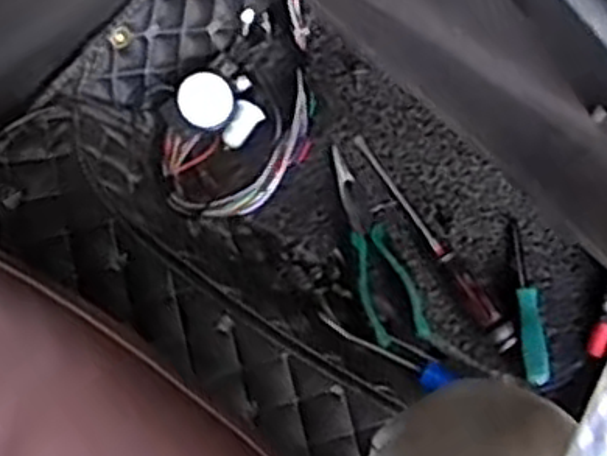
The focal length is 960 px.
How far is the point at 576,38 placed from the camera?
0.35m

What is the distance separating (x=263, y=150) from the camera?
0.89 meters

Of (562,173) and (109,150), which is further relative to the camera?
(109,150)

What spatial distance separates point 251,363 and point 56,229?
186 mm

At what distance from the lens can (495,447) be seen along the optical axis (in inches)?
15.87

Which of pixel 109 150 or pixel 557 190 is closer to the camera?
pixel 557 190

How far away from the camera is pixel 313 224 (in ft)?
2.86

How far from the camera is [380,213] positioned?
2.872 feet

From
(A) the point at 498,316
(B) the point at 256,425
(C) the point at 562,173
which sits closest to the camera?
(C) the point at 562,173

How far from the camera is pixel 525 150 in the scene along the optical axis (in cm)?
61.2

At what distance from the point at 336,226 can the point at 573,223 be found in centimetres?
29.4

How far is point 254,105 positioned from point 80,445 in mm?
423

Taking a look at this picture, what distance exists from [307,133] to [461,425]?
50.3 centimetres

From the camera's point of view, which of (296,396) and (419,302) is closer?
(296,396)

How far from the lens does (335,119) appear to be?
89.9 cm

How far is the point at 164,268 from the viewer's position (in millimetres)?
762

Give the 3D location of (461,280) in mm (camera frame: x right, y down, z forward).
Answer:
(140, 47, 840)

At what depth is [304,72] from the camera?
35.71 inches

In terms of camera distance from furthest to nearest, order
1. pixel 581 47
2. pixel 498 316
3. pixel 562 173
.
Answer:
pixel 498 316 → pixel 562 173 → pixel 581 47

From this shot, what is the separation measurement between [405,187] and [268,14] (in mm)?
210

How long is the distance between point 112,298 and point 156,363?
19.3 cm

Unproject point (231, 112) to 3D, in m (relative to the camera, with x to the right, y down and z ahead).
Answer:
(-0.066, -0.105, 0.874)

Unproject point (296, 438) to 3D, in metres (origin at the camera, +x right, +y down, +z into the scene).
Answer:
(-0.005, 0.158, 0.726)
